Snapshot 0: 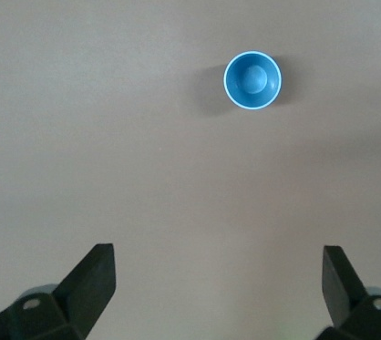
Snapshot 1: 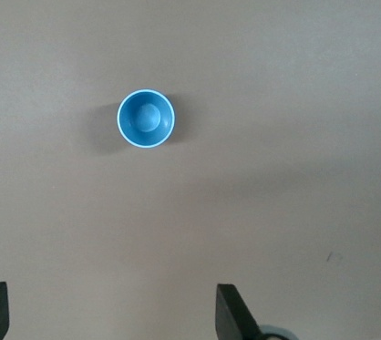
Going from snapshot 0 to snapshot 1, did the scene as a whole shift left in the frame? yes
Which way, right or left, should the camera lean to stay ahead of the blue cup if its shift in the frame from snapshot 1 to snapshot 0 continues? right
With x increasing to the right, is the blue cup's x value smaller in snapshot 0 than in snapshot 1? no
